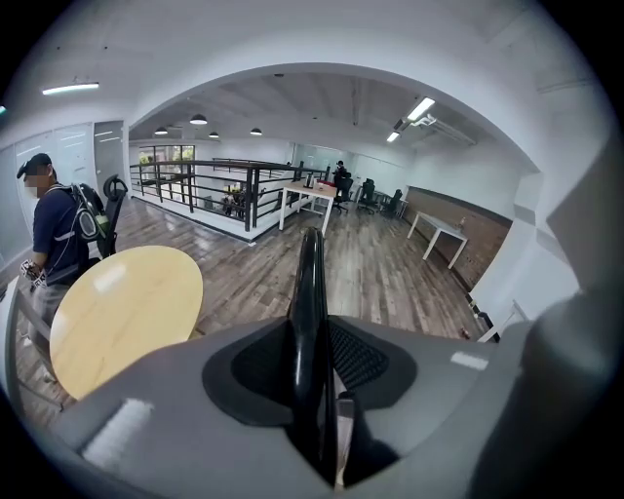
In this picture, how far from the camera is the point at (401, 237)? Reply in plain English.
Relative to the camera, the point at (401, 237) sits at a depth of 3.423 meters.

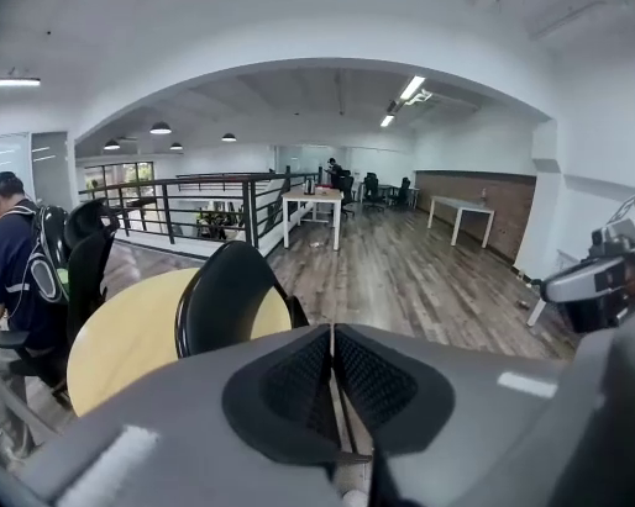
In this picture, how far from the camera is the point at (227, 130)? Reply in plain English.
Relative to the camera, the point at (227, 130) sits at a depth of 5.372 meters.

